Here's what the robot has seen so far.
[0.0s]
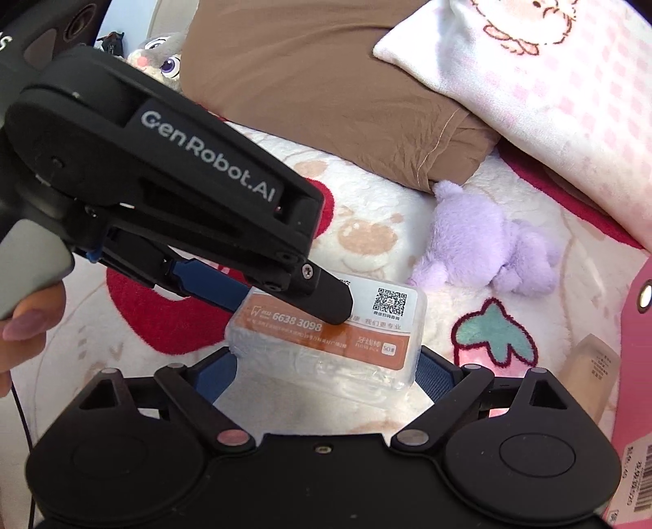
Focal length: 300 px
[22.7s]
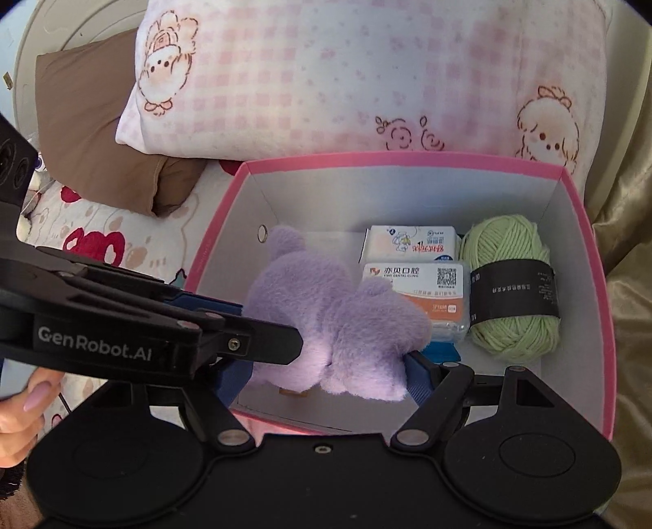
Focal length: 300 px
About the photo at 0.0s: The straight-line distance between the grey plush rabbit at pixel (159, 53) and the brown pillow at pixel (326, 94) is 51.0 centimetres.
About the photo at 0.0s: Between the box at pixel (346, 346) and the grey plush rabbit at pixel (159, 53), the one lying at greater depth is the grey plush rabbit.
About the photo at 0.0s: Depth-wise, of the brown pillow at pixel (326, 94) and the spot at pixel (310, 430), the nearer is the spot at pixel (310, 430).
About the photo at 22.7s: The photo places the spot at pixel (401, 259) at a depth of 24.2 centimetres.
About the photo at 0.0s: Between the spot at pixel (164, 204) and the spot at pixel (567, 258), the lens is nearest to the spot at pixel (164, 204).
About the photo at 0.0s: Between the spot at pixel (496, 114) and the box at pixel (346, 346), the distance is 23.0 centimetres.
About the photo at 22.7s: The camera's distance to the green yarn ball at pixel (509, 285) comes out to 18.1 centimetres.
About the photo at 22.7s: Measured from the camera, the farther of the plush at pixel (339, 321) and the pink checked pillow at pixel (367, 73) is the pink checked pillow.
